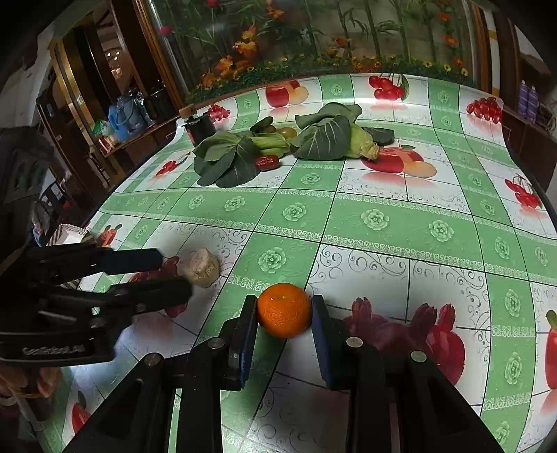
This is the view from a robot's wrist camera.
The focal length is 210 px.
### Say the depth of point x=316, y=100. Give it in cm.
approximately 32.5 cm

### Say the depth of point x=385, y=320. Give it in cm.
approximately 11.2 cm

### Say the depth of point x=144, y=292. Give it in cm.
approximately 9.6 cm

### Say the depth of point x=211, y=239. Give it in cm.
approximately 19.1 cm

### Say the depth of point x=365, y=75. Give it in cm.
approximately 25.4 cm

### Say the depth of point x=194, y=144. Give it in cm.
approximately 38.3 cm

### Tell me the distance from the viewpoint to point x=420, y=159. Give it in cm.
approximately 20.0 cm

